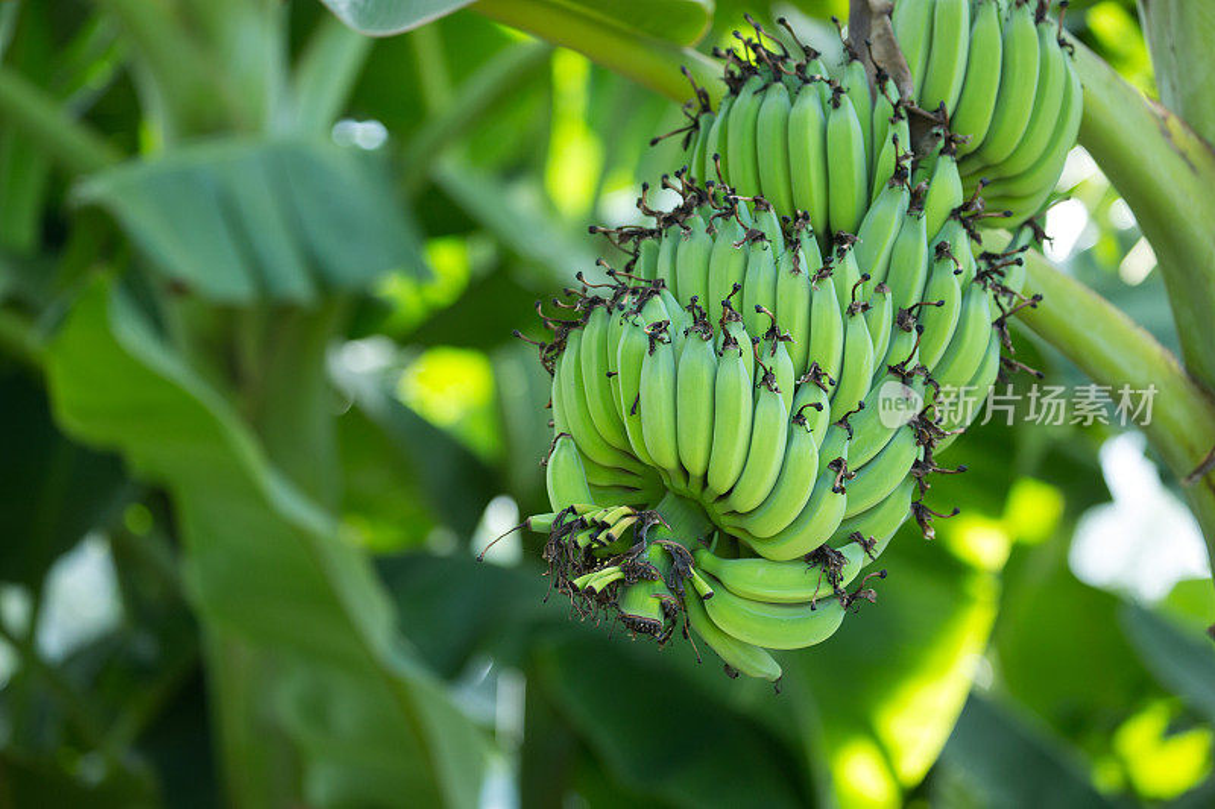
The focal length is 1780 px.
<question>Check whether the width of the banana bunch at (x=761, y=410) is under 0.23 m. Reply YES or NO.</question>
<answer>NO.</answer>
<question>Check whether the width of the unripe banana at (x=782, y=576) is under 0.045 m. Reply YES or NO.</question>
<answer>YES.</answer>
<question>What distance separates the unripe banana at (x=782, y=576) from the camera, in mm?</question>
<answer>About 1272 mm.</answer>
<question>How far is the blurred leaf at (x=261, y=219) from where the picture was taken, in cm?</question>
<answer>About 233.3 cm.</answer>
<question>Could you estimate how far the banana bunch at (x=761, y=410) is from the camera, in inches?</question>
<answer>About 49.7 in.</answer>
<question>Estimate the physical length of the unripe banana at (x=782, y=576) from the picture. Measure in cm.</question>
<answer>About 11.0 cm.</answer>
